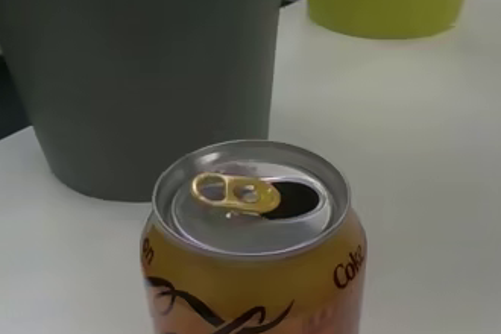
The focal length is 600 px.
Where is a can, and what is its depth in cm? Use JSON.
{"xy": [254, 283], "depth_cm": 14.9}
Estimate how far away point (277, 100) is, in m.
0.482
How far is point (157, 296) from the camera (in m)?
0.163
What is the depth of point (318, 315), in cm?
15.8
